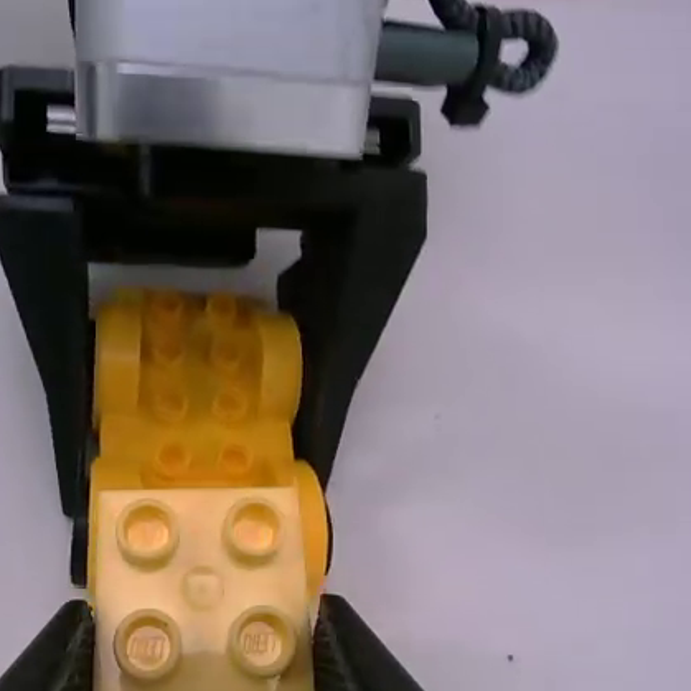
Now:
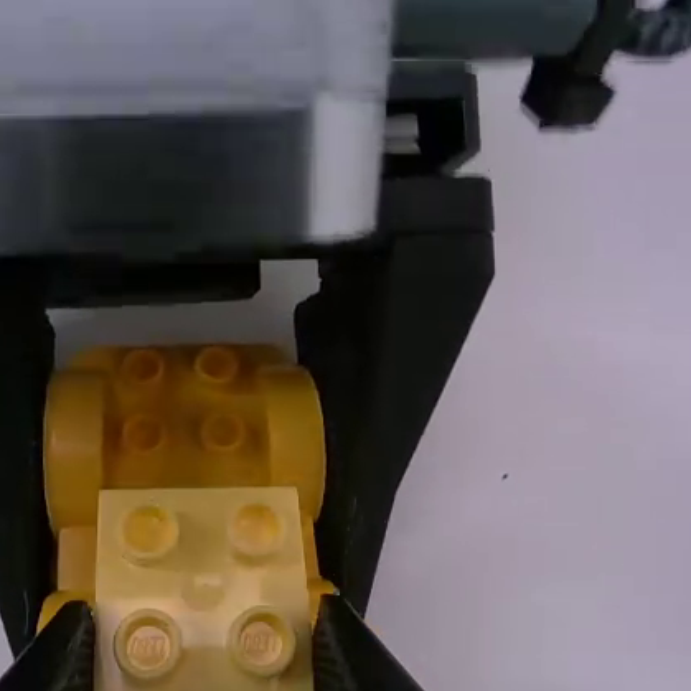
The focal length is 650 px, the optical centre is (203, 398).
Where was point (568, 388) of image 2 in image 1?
[489, 359]
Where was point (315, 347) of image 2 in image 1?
[297, 303]
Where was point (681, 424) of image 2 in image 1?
[573, 391]
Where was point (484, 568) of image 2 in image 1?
[418, 485]
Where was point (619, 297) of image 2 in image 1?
[532, 295]
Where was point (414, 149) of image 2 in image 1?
[376, 151]
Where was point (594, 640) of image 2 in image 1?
[499, 540]
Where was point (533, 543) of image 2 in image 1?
[457, 469]
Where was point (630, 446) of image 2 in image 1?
[534, 404]
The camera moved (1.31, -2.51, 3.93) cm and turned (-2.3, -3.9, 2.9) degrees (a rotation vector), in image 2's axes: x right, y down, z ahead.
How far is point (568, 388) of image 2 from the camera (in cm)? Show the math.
Match in image 1: (489, 359)
Lens distortion: small
With the camera's turn undone = (489, 359) rotated by (2.3, 3.9, -2.9) degrees = (542, 315)
Parallax in y = 315 - 388 = -73 px
Pixels from centre = 315 - 398 = -83 px
Depth = (focal length * move down - pixels from centre * move ahead) / parallax = (650 * (-2.51) - (-83) * 3.93) / (-73) = (-1631.5 - (-326.19)) / (-73) = -1305.31 / (-73) = 17.9 cm
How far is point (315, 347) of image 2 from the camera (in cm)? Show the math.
Match in image 1: (297, 303)
Lens distortion: small
With the camera's turn undone = (297, 303) rotated by (2.3, 3.9, -2.9) degrees = (338, 269)
Parallax in y = 269 - 347 = -78 px
Pixels from centre = 269 - 398 = -129 px
Depth = (focal length * move down - pixels from centre * move ahead) / parallax = (650 * (-2.51) - (-129) * 3.93) / (-78) = (-1631.5 - (-506.97)) / (-78) = -1124.53 / (-78) = 14.4 cm
